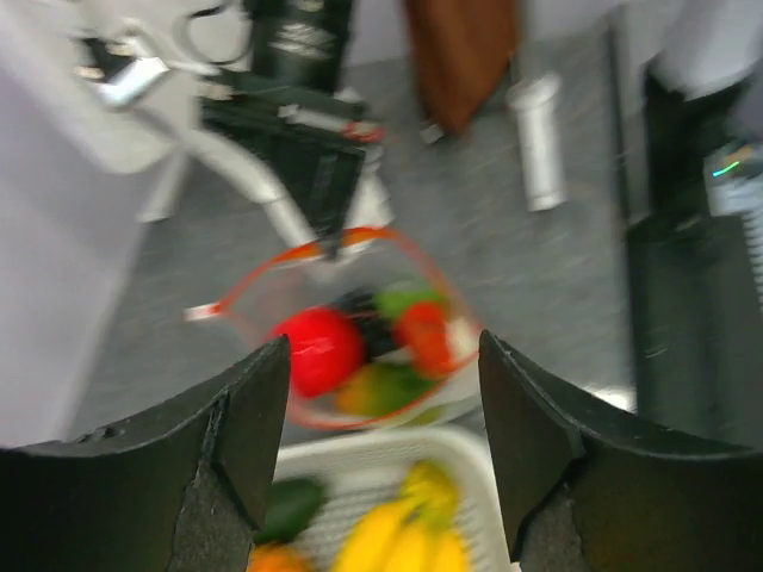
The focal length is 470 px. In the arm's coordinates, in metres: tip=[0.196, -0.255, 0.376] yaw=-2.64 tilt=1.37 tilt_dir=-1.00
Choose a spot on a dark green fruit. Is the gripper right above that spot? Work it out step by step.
Dark green fruit: at (295, 499)
Spot straight below the gripper: (496, 472)
Offset right in the image ≈ -0.189 m
Offset up in the image ≈ -0.024 m
Image right, in the arm's axes = (cos(yaw), sin(yaw)) = (cos(-2.64), sin(-2.64)) = (-0.877, -0.481)
Image up, in the arm's axes = (-sin(yaw), cos(yaw)) = (0.481, -0.877)
Move = offset right × image right + offset up × image up = -0.189 × (-0.877, -0.481) + (-0.024) × (0.481, -0.877) = (0.154, 0.112) m
Target = tip + move = (0.196, -0.255) + (0.154, 0.112) = (0.350, -0.143) m
Distance to move = √(0.154² + 0.112²) = 0.190 m
Lined up (within 0.02 m)? 0.190 ≥ 0.02, so no
